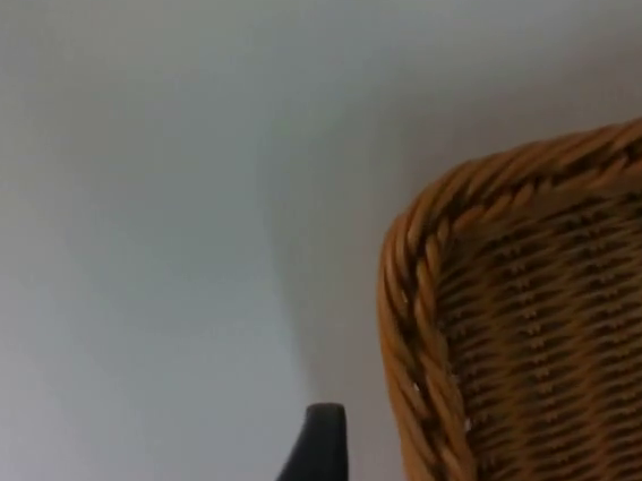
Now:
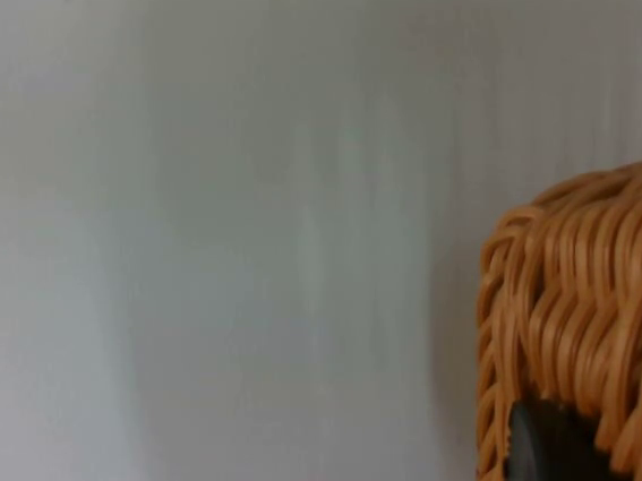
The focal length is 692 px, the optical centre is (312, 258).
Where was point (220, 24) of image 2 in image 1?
[334, 176]
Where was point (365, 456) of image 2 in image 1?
out of view
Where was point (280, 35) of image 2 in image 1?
[380, 187]
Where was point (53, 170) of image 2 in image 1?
[197, 272]
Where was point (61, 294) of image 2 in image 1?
[187, 367]
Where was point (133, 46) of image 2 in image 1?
[267, 188]
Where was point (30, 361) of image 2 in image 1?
[155, 417]
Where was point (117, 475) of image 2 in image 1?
out of view
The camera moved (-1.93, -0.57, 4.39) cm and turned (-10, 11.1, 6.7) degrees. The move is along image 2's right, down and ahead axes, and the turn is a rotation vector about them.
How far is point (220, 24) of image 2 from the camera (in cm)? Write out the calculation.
Match in image 1: (334, 176)
Lens distortion: small
Without the rotation = (334, 176) rotated by (10, -11.1, -6.7) degrees = (180, 53)
Disparity in x = 180 − 220 = -40 px
Pixels from centre = 180 − 312 = -132 px
Depth = (focal length × move right − pixels from centre × move ahead) / disparity = (692 × (-1.93) − (-132) × 4.39) / (-40) = (-1335.56 − (-579.48)) / (-40) = -756.08 / (-40) = 18.9 cm
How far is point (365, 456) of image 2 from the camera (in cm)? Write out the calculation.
Match in image 1: out of view, so can't triangulate
Depth by eye ≈ 24.0 cm
